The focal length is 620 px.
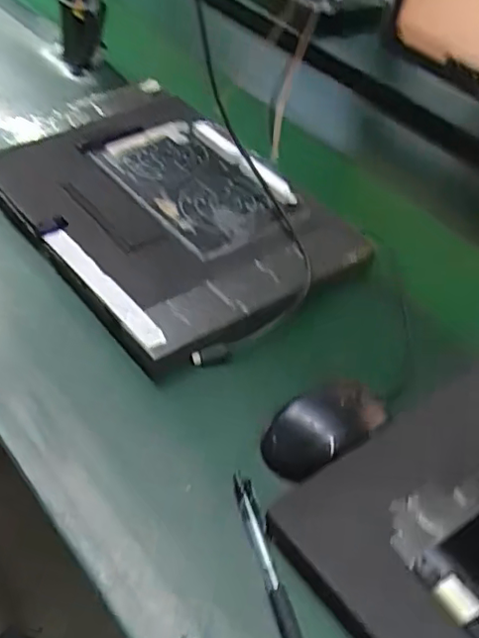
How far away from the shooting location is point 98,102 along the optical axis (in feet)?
2.429

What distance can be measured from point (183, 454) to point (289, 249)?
234 millimetres

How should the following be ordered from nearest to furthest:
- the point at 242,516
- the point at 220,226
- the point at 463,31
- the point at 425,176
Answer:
the point at 242,516 → the point at 220,226 → the point at 463,31 → the point at 425,176

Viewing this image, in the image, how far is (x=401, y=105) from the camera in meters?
0.886

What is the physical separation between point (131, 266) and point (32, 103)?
392mm

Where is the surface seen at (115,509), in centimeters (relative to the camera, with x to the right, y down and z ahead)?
(-8.7, 13.4, 41.6)

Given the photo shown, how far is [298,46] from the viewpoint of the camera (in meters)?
0.977

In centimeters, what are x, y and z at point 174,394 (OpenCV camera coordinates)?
(-5.3, 6.1, 49.2)

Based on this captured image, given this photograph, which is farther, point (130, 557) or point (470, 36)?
point (470, 36)

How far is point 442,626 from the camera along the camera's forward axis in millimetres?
364

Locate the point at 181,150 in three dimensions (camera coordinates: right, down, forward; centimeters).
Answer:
(-6.2, -17.8, 68.4)

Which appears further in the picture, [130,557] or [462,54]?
[462,54]

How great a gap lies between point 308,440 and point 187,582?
0.139 meters

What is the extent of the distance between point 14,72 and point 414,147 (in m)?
0.555

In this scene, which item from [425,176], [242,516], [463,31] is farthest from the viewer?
[425,176]

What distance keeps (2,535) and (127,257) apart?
0.607 m

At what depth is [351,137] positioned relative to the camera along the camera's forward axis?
928 millimetres

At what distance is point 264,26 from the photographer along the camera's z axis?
3.309ft

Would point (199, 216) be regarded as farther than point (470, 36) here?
No

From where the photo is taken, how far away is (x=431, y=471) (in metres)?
0.447

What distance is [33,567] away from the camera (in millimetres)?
915

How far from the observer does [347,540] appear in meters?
0.408

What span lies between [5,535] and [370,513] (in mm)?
716
